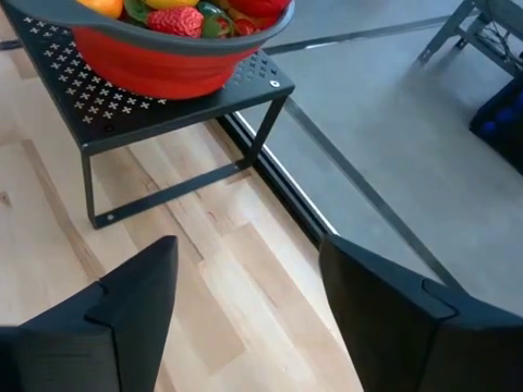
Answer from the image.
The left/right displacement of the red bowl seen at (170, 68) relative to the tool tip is 46 mm left.
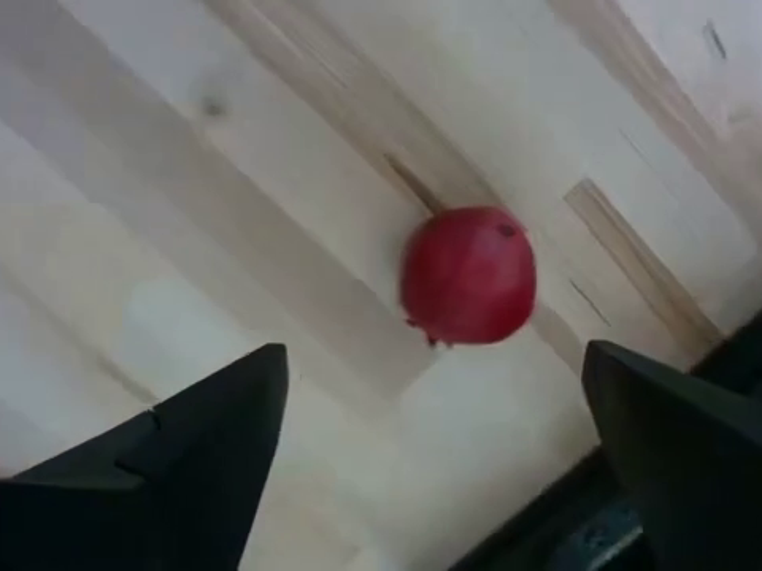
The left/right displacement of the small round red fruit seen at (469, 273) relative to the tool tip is 12 mm right.
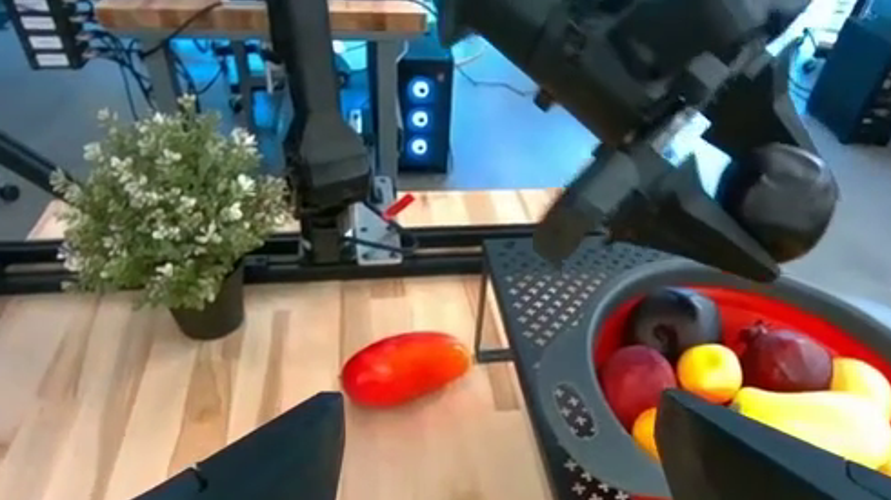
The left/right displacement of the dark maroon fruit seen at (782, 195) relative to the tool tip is 136 mm right.
